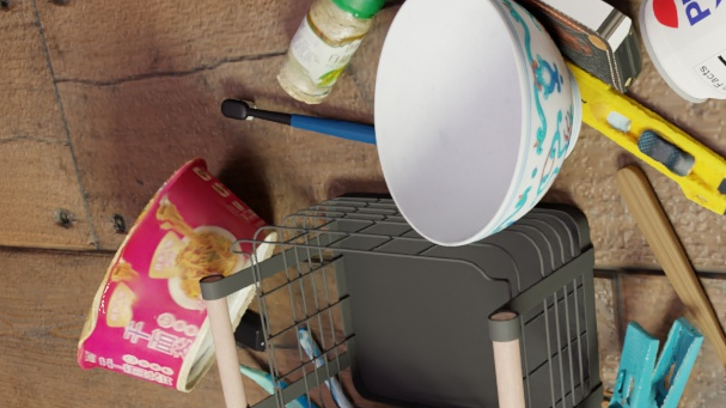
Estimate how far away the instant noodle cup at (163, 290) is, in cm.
80.9
